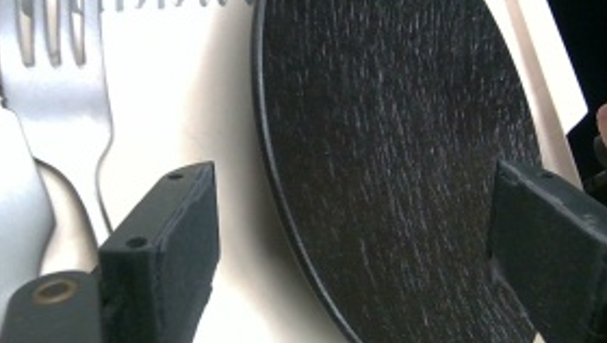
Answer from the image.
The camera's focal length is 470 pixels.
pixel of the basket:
Not in frame.
fork position in the image:
(59, 64)
